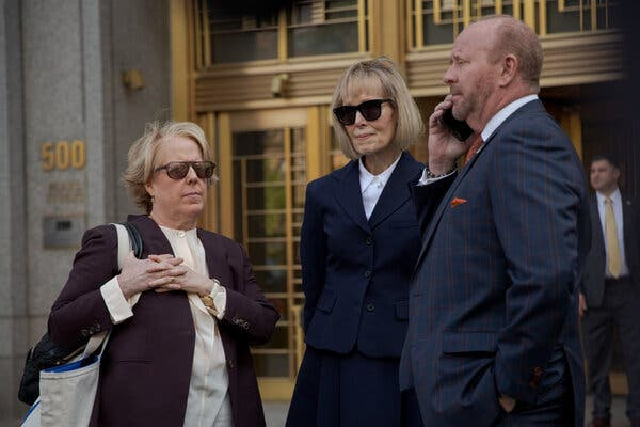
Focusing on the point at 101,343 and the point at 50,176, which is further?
the point at 50,176

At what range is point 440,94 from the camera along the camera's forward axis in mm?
7648

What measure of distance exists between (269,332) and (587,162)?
4.96 m

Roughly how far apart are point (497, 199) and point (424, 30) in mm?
5478

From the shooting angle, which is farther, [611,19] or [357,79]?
[357,79]

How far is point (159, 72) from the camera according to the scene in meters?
8.42

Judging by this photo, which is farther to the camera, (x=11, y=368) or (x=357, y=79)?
(x=11, y=368)

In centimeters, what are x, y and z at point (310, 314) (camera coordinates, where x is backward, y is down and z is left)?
(-375, 40, 4)

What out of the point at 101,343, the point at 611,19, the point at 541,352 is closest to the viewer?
the point at 611,19

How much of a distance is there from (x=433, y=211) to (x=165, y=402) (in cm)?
111

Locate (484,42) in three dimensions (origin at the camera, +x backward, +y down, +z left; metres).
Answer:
(-2.67, -0.48, -0.47)

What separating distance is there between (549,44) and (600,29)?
4.53 metres

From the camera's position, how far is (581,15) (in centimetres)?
728

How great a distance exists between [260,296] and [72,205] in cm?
469

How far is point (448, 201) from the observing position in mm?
2715

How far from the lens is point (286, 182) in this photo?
26.9 feet

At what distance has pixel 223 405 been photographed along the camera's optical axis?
3.33 m

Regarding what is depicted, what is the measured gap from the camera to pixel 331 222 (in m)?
3.66

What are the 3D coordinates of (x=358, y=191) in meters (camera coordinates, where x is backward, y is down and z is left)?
(-3.66, -0.08, -0.15)

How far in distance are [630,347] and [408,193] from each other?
15.5 ft

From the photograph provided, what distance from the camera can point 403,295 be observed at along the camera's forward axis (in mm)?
3473

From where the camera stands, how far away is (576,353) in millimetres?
2562

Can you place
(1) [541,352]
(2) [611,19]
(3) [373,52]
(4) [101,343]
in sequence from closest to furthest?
(2) [611,19], (1) [541,352], (4) [101,343], (3) [373,52]
